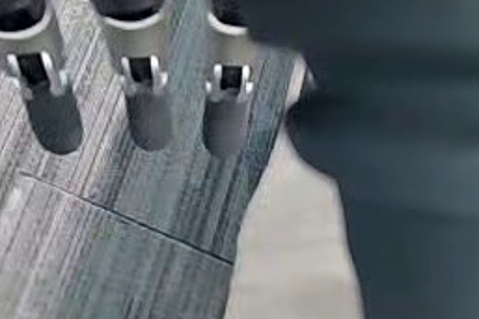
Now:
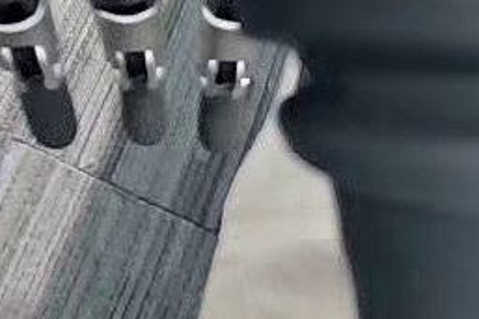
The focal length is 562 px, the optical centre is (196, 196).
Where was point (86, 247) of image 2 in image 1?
[93, 273]
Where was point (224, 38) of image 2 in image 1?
on the gripper
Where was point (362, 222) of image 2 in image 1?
on the gripper
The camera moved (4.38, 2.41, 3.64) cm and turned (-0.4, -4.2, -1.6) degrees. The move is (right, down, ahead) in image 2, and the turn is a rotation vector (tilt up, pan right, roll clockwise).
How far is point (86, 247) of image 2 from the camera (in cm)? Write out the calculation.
In image 1: (93, 273)
Lens distortion: small
With the camera's turn undone = (93, 273) rotated by (0.4, 4.2, 1.6) degrees = (133, 266)
Parallax in x = 133 - 86 = 47 px
Pixels from centre = 133 - 196 = -63 px
Depth = (focal length * move right - pixels from centre * move ahead) / parallax = (562 * 4.38 - (-63) * 3.64) / 47 = (2461.56 - (-229.32)) / 47 = 2690.88 / 47 = 57.3 cm
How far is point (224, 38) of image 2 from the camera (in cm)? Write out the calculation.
In image 1: it moves with the camera, so can't triangulate
Depth by eye: about 14.6 cm
